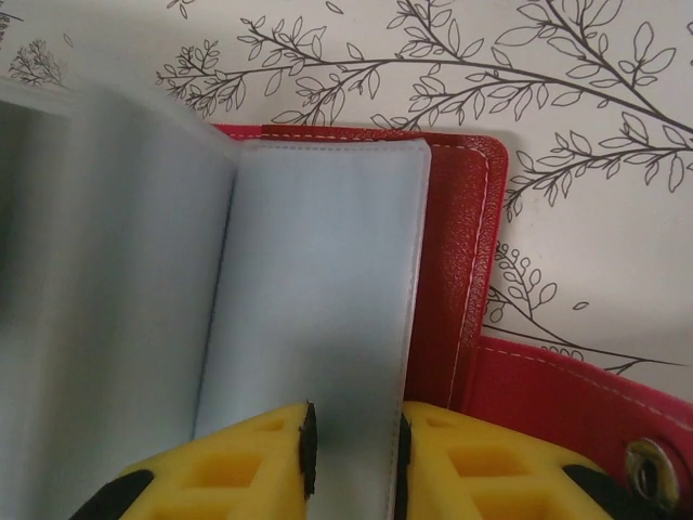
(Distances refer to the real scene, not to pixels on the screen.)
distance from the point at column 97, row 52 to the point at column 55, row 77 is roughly 17 mm
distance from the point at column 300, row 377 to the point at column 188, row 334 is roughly 27 mm
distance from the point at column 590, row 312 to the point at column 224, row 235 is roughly 81 mm
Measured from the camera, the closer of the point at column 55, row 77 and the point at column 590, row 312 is the point at column 590, row 312.
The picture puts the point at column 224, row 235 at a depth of 98 mm.
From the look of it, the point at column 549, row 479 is 59 mm from the camera.
